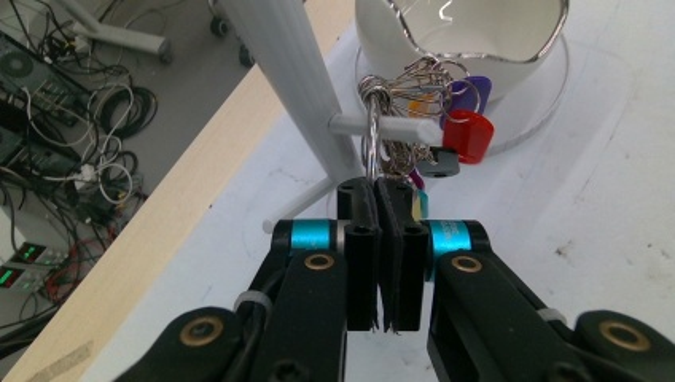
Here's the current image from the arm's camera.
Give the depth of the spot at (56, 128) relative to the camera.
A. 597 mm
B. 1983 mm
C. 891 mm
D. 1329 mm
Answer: D
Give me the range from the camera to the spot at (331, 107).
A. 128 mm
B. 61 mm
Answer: A
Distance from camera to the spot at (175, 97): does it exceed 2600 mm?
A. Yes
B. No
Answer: B
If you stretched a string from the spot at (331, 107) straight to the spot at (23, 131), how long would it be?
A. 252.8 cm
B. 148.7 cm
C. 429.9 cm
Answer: B
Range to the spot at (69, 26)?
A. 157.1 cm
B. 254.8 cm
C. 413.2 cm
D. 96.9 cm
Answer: A
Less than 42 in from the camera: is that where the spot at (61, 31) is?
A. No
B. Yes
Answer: A
